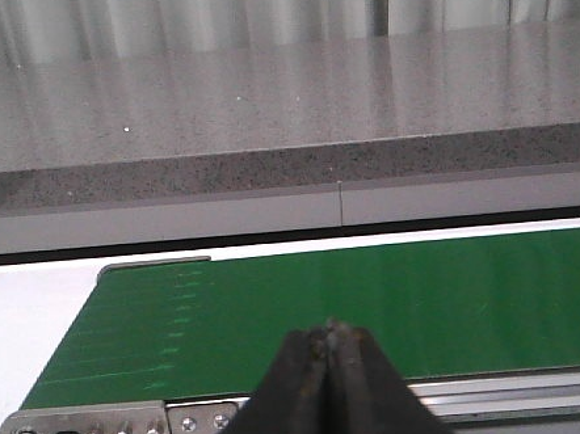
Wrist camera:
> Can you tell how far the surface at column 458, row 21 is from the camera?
1.050 m
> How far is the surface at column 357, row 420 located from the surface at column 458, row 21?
1.059 m
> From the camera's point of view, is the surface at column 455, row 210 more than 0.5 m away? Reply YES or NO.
YES
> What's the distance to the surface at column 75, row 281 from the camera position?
0.600 m
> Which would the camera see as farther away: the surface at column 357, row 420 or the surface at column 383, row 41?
The surface at column 383, row 41
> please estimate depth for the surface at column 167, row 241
0.646 m
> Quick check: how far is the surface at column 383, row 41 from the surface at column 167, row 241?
0.598 m
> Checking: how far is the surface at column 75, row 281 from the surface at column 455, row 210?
0.364 m
